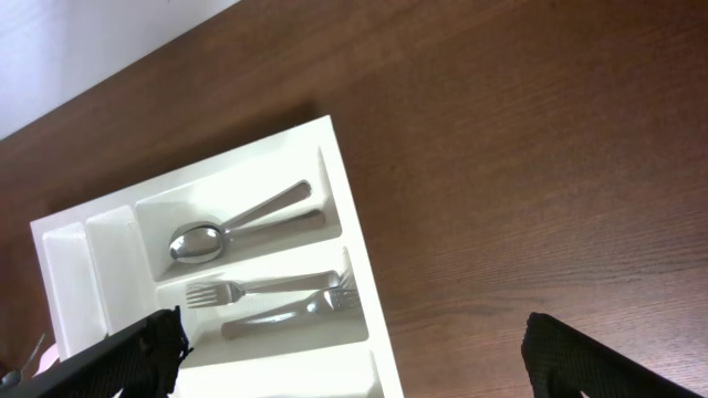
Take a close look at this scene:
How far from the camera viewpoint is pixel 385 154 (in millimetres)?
382

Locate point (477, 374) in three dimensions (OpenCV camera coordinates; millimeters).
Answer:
(127, 177, 357)

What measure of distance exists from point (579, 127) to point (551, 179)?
5.3 centimetres

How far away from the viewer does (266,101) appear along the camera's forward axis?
0.423 meters

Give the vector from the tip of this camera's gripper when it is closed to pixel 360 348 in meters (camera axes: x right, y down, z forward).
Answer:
(0.009, 0.110, 0.247)

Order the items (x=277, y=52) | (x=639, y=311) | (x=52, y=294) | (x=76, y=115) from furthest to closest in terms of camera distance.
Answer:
(x=76, y=115)
(x=52, y=294)
(x=277, y=52)
(x=639, y=311)

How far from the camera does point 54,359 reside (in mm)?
527

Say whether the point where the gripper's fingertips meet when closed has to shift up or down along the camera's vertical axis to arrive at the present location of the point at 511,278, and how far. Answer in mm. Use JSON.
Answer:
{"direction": "down", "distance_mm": 43}

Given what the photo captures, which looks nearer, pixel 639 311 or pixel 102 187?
pixel 639 311

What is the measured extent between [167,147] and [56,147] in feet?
0.670

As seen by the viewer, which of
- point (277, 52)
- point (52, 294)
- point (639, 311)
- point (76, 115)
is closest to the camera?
point (639, 311)

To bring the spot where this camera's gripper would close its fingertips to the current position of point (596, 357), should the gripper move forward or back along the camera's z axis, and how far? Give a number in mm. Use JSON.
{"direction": "back", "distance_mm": 27}

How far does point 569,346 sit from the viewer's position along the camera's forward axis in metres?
0.075

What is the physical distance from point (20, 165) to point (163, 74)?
0.973 ft

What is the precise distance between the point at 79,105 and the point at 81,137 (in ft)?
0.152

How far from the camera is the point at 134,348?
0.074 meters

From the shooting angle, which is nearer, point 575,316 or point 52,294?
point 575,316

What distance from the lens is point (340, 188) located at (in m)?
0.337

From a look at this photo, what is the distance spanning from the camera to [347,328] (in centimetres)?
36.7

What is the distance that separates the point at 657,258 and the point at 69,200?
71.2 cm

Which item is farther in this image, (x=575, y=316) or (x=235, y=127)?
(x=235, y=127)

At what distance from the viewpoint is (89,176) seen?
50.6cm

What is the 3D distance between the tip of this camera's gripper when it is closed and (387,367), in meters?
0.265

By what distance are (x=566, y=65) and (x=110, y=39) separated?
1.659 ft

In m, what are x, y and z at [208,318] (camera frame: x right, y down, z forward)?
(-0.176, 0.150, 0.443)

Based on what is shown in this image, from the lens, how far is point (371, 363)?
0.386 m

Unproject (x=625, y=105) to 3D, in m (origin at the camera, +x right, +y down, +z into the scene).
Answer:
(0.246, -0.082, 0.318)
